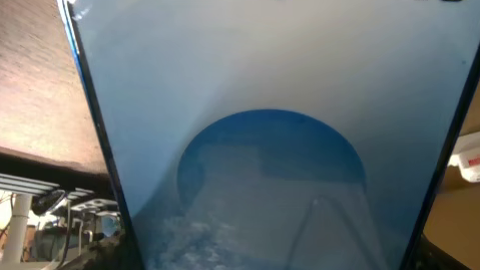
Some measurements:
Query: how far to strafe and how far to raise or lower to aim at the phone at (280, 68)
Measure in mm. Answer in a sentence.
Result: Aiming the tool tip at the phone without moving forward requires 1 mm right and 56 mm up.
